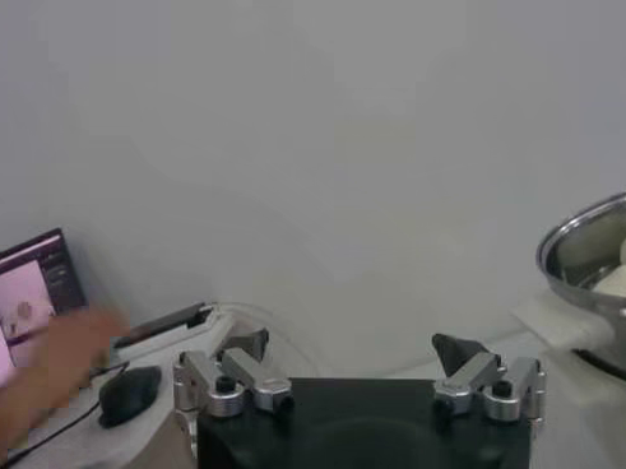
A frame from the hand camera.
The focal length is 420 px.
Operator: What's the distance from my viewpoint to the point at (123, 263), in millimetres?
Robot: The depth is 772 millimetres.
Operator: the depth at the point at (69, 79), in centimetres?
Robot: Somewhere near 71.5 centimetres.
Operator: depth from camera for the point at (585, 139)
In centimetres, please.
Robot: 59.0 centimetres or so.
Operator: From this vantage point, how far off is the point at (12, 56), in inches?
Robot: 28.5 inches, roughly.
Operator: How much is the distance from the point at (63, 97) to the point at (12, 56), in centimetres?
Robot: Straight line: 10.6 centimetres.
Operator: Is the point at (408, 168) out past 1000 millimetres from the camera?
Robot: No.
